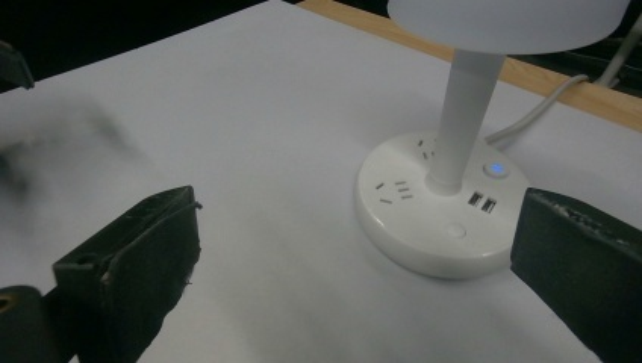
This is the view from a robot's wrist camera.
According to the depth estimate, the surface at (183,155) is thirty centimetres from the camera.
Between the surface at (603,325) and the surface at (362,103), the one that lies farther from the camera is the surface at (362,103).
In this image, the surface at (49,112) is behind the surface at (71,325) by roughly thirty-one centimetres.
